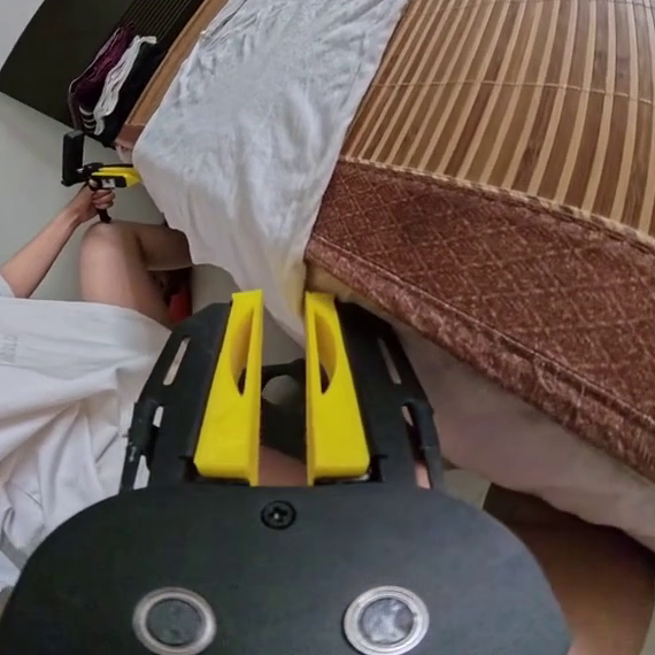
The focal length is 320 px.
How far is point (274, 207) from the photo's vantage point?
0.773ft

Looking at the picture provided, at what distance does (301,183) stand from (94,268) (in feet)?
2.086

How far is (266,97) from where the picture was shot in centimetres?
28.1

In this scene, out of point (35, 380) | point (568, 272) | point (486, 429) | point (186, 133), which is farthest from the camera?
point (186, 133)

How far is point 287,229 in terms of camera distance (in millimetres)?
221

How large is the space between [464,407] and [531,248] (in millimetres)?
76

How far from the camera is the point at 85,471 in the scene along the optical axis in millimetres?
297

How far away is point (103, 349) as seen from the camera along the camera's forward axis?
438mm

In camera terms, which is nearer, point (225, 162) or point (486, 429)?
point (486, 429)

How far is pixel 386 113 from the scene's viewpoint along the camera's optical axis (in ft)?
0.627

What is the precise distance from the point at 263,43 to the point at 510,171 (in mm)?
393

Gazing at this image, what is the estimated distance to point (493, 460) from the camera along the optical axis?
5.96 inches

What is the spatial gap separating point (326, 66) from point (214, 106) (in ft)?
0.661

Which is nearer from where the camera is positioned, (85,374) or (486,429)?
(486,429)

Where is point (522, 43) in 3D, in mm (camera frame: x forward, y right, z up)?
(127, 130, 162)

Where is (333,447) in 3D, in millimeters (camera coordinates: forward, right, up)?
(68, 2, -26)

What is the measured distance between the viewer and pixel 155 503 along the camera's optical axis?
0.048 meters

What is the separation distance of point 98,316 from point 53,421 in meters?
0.259

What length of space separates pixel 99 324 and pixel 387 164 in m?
0.550

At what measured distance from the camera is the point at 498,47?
13.8 centimetres

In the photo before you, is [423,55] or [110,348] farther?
[110,348]

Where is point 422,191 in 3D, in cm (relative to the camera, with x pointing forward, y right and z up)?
(16.3, 5.4, 7.2)

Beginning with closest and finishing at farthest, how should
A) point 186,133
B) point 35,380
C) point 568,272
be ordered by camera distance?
point 568,272, point 35,380, point 186,133
